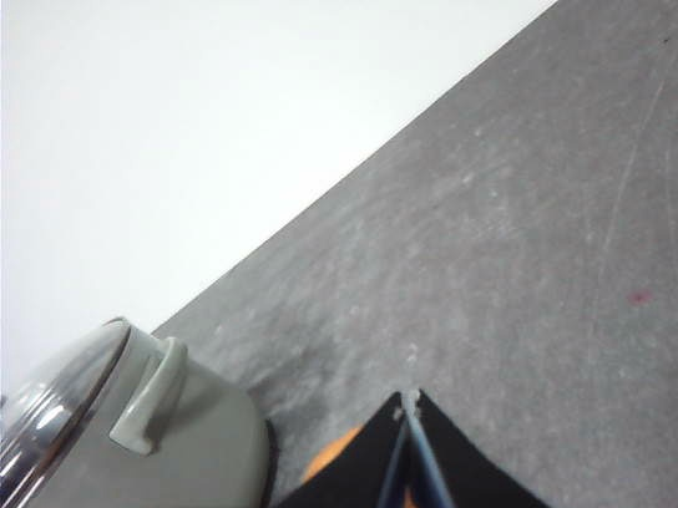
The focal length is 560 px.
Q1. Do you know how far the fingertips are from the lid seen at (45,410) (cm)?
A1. 42.1 centimetres

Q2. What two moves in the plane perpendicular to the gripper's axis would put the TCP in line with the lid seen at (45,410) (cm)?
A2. 28.2 centimetres left, 16.9 centimetres down

